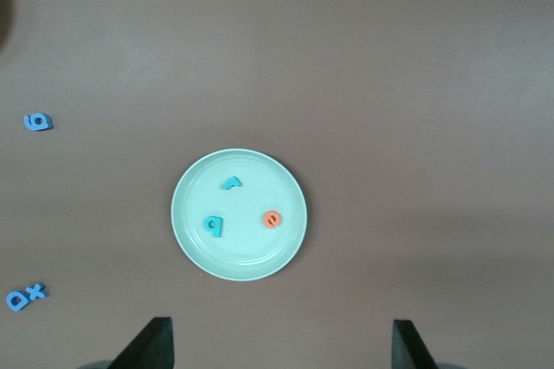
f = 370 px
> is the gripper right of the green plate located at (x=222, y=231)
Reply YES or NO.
YES.
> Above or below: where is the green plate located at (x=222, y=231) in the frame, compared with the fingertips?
Above.
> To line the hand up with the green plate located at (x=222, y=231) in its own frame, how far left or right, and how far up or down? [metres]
Left: 0.121 m, down: 0.047 m.
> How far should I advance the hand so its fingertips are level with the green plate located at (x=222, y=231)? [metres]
~0.404 m.
